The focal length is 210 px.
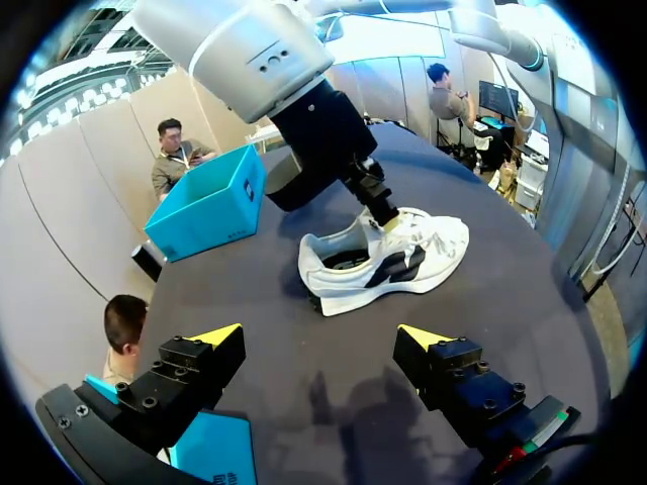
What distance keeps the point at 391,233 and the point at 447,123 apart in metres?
2.154

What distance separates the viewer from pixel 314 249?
29.6 centimetres

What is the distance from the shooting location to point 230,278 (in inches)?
16.63

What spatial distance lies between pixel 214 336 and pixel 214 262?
1.445 ft

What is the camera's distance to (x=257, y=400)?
23.9 cm

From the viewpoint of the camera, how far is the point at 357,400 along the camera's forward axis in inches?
8.62

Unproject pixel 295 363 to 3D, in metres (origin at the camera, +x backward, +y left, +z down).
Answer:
(-0.274, 0.037, 0.166)

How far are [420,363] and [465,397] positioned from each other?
0.035 meters

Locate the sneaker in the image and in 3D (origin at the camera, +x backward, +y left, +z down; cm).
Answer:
(390,259), at (-26.7, -9.0, 1.5)

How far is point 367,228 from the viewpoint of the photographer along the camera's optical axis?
0.879ft

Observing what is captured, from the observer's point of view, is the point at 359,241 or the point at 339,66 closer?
the point at 359,241

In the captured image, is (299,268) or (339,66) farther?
(339,66)

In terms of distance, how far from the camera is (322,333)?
0.979ft

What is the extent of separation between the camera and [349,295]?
29.0 centimetres

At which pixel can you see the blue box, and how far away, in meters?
(206, 207), 0.430 meters

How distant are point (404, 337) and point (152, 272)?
6.030ft

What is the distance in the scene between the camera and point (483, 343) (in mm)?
216

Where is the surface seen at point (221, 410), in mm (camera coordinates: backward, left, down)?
(-229, 152, 249)

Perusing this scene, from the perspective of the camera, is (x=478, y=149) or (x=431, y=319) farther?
(x=478, y=149)
